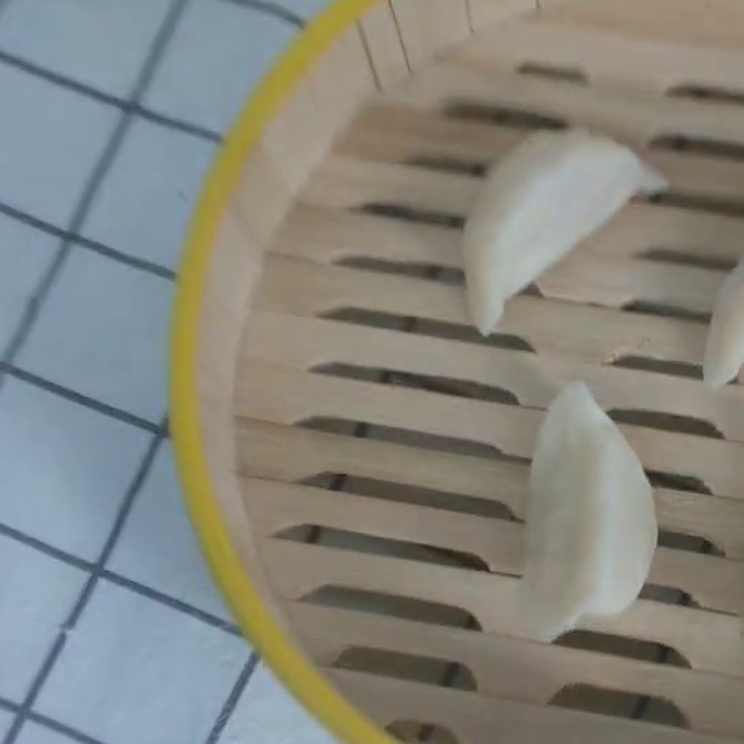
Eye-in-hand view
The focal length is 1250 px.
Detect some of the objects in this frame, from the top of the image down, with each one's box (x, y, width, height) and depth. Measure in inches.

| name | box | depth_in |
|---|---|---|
| white dumpling | [463, 128, 204, 207] | 11.7 |
| white dumpling | [517, 383, 140, 259] | 10.9 |

